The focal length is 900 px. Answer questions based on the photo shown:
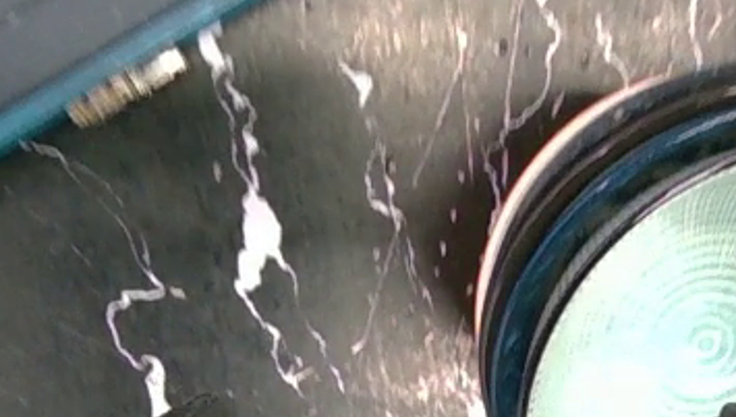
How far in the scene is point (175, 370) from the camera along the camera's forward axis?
26.7 cm

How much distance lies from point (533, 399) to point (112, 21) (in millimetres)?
126

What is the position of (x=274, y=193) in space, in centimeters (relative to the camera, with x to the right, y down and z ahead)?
(-2.6, -0.4, 26.3)

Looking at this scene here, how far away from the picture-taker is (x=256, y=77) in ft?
0.848

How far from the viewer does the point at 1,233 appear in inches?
10.25

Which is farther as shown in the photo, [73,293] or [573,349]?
[73,293]

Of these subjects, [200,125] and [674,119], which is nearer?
[674,119]

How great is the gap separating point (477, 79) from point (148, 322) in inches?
4.62

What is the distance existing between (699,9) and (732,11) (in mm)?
11

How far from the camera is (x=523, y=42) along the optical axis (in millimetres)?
260

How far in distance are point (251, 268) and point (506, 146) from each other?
0.269 ft

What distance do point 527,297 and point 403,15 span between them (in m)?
0.115

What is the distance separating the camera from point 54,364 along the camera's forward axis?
0.265 meters

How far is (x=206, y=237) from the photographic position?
0.263m

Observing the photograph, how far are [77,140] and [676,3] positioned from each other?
174 millimetres

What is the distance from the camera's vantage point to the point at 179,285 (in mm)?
264

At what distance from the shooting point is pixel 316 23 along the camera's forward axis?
257 mm

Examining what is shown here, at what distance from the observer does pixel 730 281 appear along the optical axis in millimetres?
183

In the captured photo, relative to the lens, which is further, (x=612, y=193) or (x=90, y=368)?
(x=90, y=368)

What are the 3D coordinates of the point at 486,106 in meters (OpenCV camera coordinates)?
(0.035, -0.029, 0.262)

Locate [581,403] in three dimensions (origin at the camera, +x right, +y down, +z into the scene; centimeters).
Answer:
(4.5, 4.1, 18.1)
